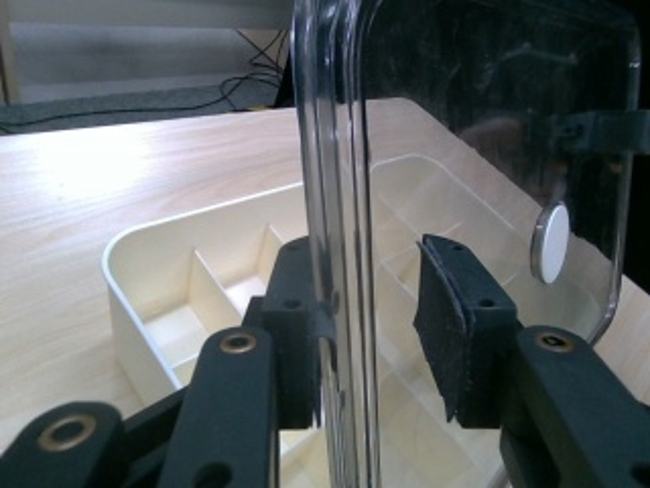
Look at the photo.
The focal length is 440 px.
Any idea how far the point at (x=15, y=27) is from the point at (x=281, y=49)?
Options: 101 cm | 197 cm | 383 cm

101 cm

Estimate how far from the lens the point at (x=212, y=279) is.
Options: 17 cm | 26 cm

26 cm

I need the actual distance from the point at (x=271, y=259) to the point at (x=212, y=279), not the on-screen one.
Options: 3 cm | 6 cm

6 cm

By how much does the camera's distance to the point at (x=228, y=74) exceed its distance to the point at (x=297, y=393)?
Options: 177 cm | 89 cm

177 cm

Can you tell how far the point at (x=15, y=27) is from the camera?
Options: 154 cm | 85 cm

154 cm

